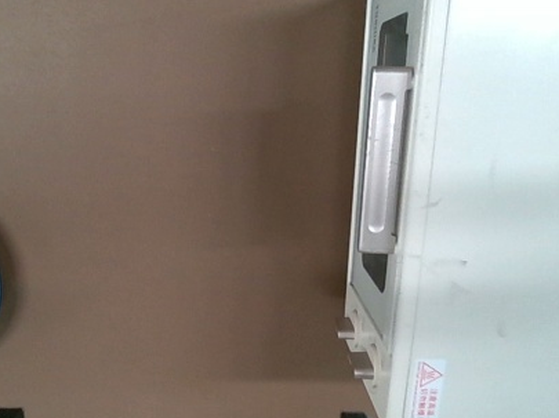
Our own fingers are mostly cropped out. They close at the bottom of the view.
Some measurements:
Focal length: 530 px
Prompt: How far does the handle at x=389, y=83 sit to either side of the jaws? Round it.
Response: 5 in to the right.

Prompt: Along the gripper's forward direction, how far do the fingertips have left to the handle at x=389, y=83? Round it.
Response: ~9 in.

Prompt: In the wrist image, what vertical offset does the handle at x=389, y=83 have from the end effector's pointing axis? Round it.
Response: 5 in up.

